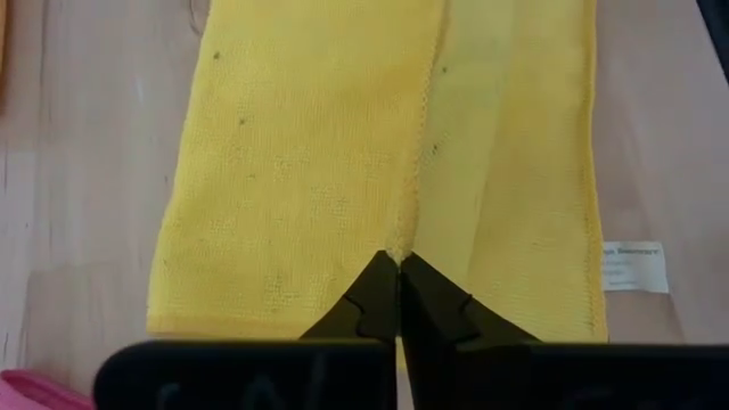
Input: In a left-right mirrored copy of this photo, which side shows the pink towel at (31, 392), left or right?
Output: Right.
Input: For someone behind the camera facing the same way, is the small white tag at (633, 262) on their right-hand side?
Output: Yes.
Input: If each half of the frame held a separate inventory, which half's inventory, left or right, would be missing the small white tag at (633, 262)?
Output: Left.
